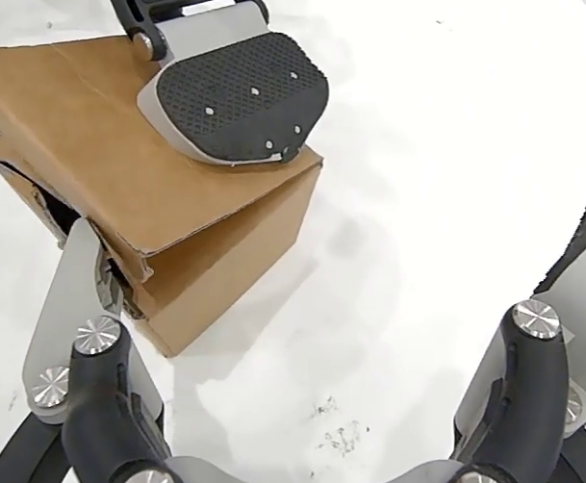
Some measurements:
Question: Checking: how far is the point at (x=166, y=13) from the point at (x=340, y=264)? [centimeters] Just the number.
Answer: 14.3

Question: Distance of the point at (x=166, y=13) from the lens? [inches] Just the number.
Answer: 5.6

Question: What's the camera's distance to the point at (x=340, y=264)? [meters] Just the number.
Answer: 0.240

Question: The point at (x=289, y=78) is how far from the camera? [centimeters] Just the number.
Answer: 15.6

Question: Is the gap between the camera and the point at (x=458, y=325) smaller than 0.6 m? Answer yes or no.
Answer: Yes.

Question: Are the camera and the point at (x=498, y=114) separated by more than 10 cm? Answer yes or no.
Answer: Yes.

